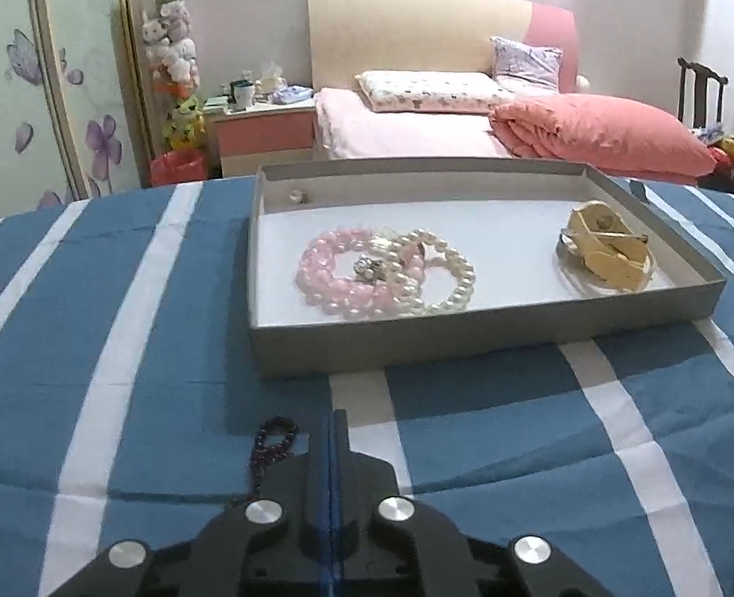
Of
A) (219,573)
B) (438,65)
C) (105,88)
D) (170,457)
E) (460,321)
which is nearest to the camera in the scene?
(219,573)

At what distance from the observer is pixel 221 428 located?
0.186 m

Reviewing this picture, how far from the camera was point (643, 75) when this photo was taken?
7.120ft

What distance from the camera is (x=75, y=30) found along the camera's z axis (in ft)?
3.646

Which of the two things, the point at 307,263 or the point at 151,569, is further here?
the point at 307,263

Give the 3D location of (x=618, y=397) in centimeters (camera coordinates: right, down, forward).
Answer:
(13.7, 5.1, 20.5)

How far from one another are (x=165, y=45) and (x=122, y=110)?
1.192 feet

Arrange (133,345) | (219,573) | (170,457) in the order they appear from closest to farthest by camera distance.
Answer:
(219,573) → (170,457) → (133,345)

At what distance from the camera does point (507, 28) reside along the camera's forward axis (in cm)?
189.6

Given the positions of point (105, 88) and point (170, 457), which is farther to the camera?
point (105, 88)

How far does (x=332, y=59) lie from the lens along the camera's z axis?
189.9 cm

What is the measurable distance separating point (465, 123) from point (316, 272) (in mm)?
1579

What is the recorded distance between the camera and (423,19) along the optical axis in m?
1.839

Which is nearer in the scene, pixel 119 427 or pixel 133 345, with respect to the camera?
pixel 119 427

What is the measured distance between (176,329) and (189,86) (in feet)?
6.350

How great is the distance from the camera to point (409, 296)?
0.259m

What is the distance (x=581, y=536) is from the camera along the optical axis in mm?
146

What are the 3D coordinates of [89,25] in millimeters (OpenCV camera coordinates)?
(-1060, -1110, 1219)

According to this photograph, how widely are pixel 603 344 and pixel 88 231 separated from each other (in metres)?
0.420

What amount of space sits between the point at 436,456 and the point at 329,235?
0.567 ft

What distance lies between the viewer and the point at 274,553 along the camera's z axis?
6.9 centimetres

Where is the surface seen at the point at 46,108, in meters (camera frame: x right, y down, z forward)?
(-1.012, -0.635, 1.033)

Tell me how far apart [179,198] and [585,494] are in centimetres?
39.8
